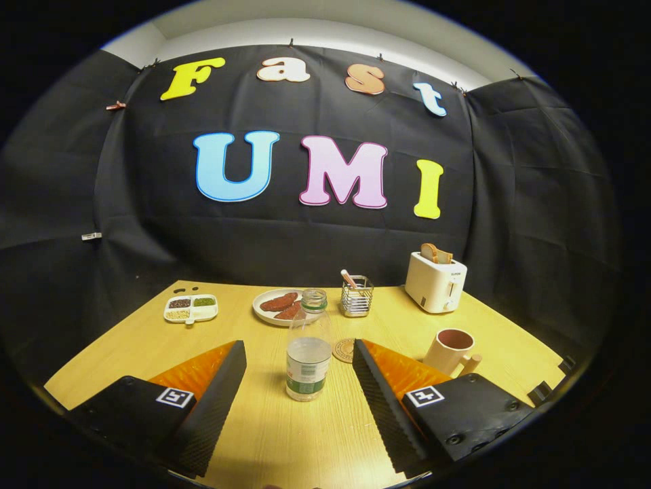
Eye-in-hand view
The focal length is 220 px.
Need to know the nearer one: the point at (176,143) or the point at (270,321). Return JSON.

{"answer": "point at (270,321)"}

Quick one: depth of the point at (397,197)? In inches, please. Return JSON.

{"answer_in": 35.0}

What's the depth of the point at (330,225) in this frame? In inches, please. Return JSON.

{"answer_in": 32.5}

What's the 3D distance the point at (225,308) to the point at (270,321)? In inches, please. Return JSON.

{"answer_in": 6.5}

